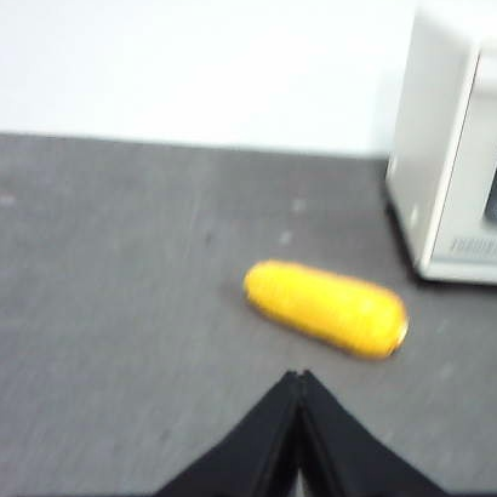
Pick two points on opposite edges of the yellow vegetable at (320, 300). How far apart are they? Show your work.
True size ≈ 13.5 cm
Endpoints: (248, 270), (405, 336)
Size in pixels = √((405 − 248)² + (336 − 270)²) = 170 px
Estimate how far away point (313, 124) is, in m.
0.75
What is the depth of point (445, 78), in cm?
41.9
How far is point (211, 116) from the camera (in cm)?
73.2
